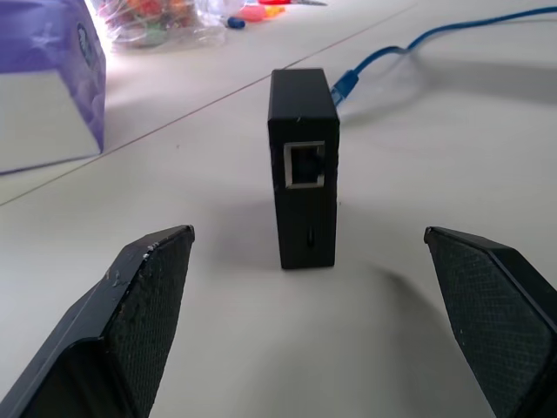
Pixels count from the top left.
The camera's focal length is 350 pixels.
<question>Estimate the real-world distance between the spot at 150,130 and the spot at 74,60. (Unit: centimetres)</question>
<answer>about 5.8 cm</answer>
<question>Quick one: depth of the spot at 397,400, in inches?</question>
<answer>about 3.3 in</answer>
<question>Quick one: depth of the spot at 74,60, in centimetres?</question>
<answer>about 19.6 cm</answer>
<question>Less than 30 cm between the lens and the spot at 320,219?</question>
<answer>yes</answer>
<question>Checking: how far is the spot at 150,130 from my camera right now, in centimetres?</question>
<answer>about 23.3 cm</answer>
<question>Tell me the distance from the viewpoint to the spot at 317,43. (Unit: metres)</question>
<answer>about 0.358 m</answer>
